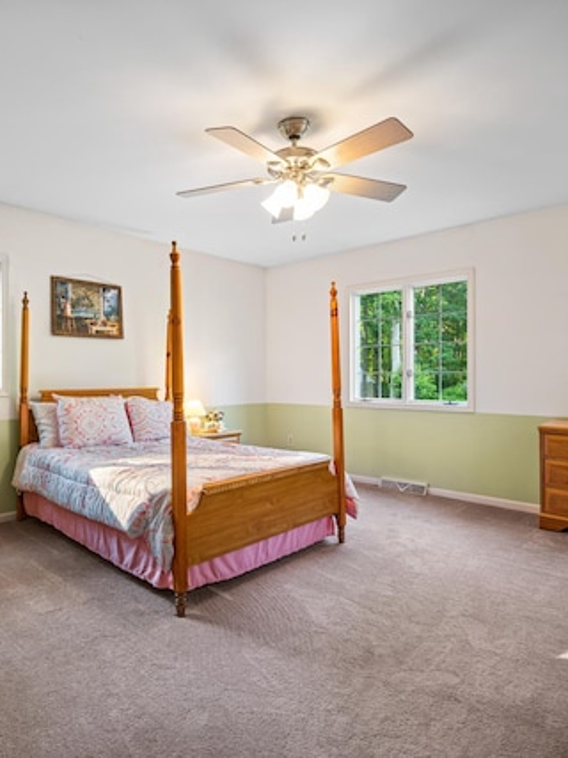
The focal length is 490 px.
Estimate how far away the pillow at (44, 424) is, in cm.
390.8
